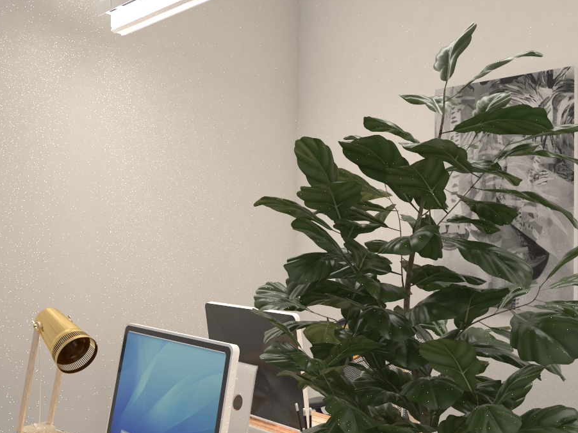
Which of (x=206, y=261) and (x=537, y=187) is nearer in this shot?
(x=537, y=187)

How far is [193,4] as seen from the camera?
2233 millimetres

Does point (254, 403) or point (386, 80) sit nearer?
point (254, 403)

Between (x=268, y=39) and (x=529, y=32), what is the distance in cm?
163

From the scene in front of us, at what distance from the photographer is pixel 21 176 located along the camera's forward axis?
257 centimetres

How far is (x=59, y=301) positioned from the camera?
106 inches

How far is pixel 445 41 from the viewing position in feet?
10.5

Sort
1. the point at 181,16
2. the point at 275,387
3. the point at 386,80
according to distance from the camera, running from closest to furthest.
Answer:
the point at 275,387 < the point at 181,16 < the point at 386,80

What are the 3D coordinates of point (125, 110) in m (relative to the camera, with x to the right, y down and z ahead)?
(-0.85, -0.55, 2.96)

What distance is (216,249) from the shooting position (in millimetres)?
3395

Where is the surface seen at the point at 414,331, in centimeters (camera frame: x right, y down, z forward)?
(15, 14, 69)

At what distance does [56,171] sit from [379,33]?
2.05 meters

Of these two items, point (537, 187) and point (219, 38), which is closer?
point (537, 187)

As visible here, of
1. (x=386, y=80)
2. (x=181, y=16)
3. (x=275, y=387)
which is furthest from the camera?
(x=386, y=80)

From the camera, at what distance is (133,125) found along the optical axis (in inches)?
118

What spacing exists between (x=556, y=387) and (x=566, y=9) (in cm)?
184

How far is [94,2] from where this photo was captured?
2842mm

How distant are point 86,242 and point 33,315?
42cm

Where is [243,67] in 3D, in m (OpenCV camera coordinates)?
(-0.29, -0.93, 3.57)

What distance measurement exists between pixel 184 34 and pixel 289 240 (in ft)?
4.86

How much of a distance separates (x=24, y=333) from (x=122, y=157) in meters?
0.97

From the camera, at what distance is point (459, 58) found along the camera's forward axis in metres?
3.13

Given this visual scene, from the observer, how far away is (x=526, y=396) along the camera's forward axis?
2.81 metres
